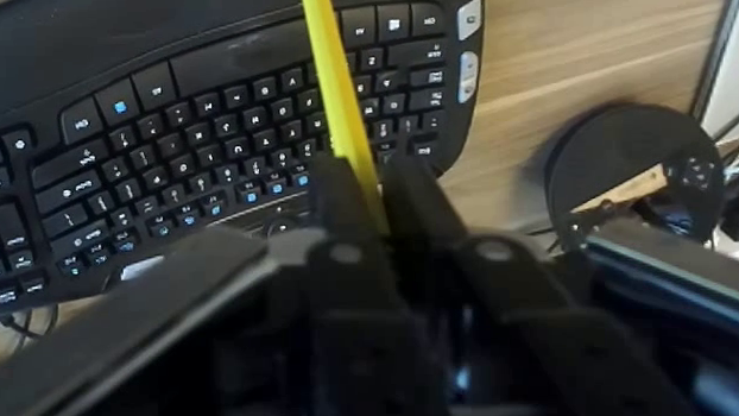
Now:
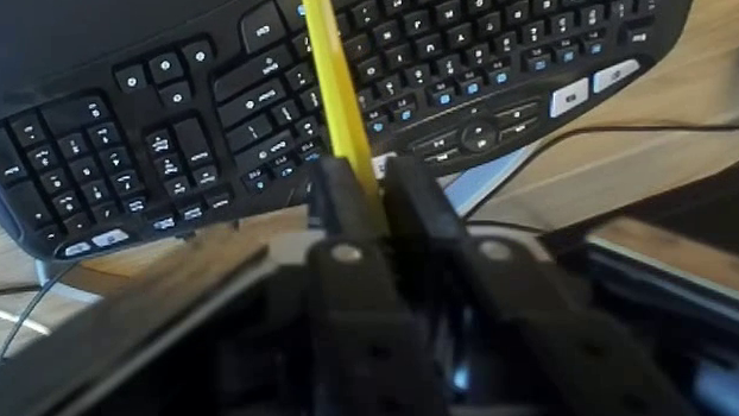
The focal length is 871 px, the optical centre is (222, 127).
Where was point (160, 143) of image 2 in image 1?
out of view
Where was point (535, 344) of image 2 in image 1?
on the gripper
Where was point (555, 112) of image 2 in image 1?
hidden
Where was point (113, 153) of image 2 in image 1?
out of view
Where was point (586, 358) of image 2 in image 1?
on the gripper
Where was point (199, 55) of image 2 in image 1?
[18, 143]
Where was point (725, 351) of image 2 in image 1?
on the gripper
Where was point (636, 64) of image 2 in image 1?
hidden
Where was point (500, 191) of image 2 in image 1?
hidden
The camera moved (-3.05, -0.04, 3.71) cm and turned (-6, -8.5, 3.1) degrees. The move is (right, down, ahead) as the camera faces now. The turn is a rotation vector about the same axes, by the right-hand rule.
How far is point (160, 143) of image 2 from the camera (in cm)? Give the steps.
Match in image 1: out of view, so can't triangulate
Depth by eye ≈ 51.7 cm
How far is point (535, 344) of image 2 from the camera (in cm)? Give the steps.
Match in image 1: it moves with the camera, so can't triangulate
Depth by eye ≈ 10.0 cm
